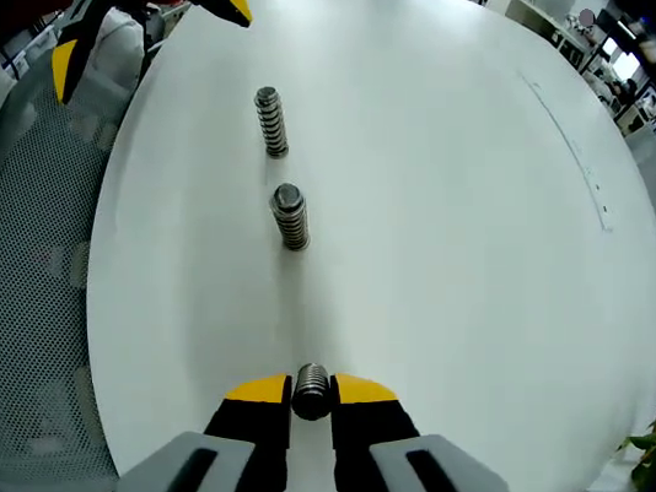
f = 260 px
The point at (x=477, y=259) closer than 6.7 cm to the lens?
(A) Yes
(B) No
B
So how far is the point at (x=519, y=385) from the point at (x=340, y=351)?
(A) 7.2 cm
(B) 15.0 cm
B
Quick one: depth of the point at (x=472, y=358)?
(A) 9.3 cm
(B) 14.6 cm
(C) 23.0 cm
(D) 5.9 cm
B
What is the depth value of the point at (x=408, y=163)?
(A) 18.8 cm
(B) 27.4 cm
A
